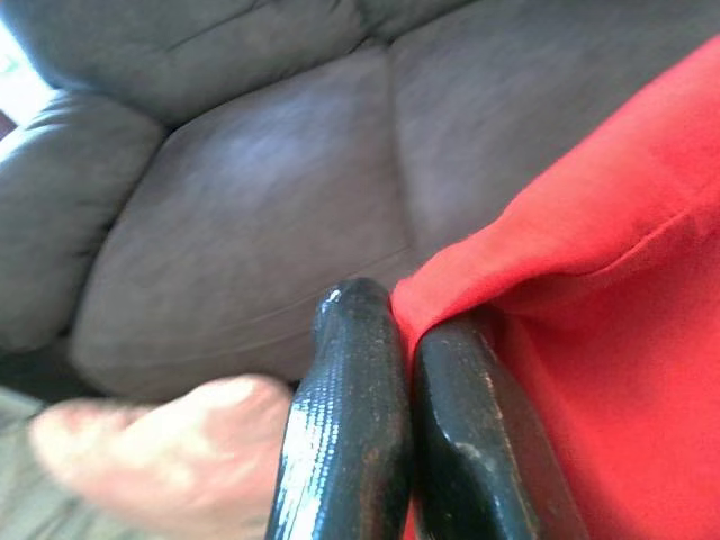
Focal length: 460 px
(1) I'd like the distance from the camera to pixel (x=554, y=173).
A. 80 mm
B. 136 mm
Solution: A.
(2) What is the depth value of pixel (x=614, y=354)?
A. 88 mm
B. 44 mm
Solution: A.
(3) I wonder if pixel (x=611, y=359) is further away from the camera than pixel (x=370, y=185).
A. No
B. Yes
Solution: A.
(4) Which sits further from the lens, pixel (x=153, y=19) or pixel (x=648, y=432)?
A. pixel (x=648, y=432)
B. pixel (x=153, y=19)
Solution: B.
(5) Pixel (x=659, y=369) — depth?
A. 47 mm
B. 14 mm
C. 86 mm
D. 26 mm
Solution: C.
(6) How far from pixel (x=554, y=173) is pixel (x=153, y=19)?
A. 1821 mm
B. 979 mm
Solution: B.
